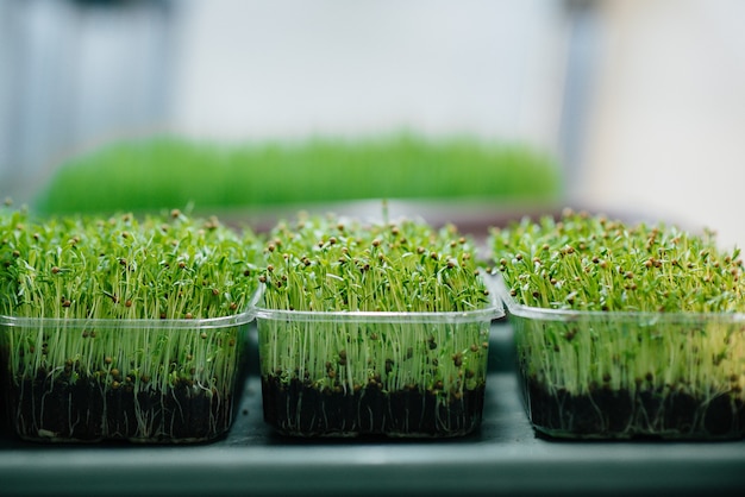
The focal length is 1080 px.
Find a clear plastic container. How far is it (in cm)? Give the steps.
Position in the image: (374, 371)
Edges: (262, 371), (486, 371)
Size in pixels = 486 − 262 = 224 px
Physical size ≈ 9.8 cm
Distance from the camera = focal length × physical size ÷ size in pixels = 1080 × 9.8 ÷ 224 = 47.2 cm
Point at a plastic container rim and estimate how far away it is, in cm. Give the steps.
Position in the image: (380, 314)
Edges: (249, 312), (504, 314)
Size in pixels = √((504 − 249)² + (314 − 312)²) = 255 px
Physical size ≈ 11.0 cm
Distance from the camera = focal length × physical size ÷ size in pixels = 1080 × 11.0 ÷ 255 = 46.6 cm
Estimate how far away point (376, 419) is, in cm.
47.0
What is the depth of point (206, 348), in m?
0.467
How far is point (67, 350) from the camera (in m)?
0.467
